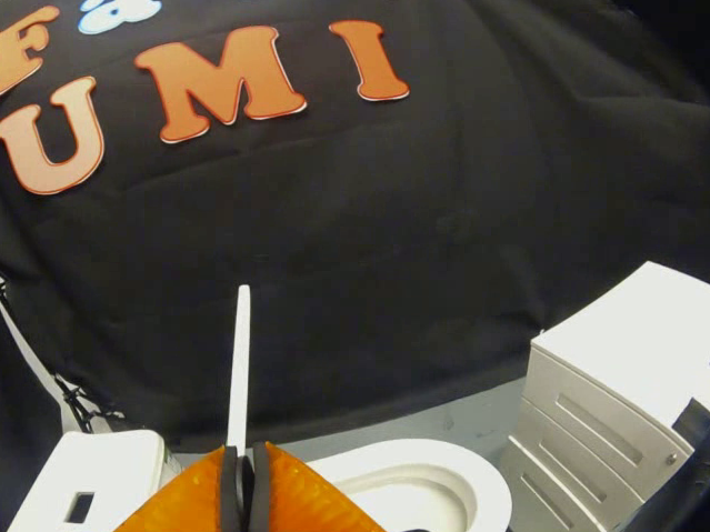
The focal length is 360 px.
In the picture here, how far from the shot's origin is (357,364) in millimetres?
1231

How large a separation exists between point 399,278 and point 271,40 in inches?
35.85

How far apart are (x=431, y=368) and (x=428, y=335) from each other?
17.4cm

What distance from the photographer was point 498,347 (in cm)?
141.0

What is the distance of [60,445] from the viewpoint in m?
0.36

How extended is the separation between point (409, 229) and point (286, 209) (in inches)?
15.35

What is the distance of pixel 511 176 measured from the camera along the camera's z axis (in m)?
1.19

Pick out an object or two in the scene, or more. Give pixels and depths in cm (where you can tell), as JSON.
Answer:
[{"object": "white frame pole", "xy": [28, 355], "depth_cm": 77.6}, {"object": "white toilet lid", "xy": [241, 367]}, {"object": "white drawer cabinet", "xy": [617, 411]}, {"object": "white tank", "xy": [83, 511], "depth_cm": 24.7}]

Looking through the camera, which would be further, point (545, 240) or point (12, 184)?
point (545, 240)

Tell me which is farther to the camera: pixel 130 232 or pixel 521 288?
pixel 521 288

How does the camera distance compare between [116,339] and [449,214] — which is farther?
[449,214]

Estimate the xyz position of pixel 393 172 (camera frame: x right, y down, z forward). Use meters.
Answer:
(0.130, -0.319, 1.069)

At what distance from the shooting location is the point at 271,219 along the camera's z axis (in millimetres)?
971

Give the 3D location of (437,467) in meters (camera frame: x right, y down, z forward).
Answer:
(0.174, 0.387, 0.542)

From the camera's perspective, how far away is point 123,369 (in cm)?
98.2

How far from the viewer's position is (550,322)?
1.40 metres

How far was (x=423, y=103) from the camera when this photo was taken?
1.05 meters

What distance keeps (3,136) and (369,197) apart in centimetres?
110.3
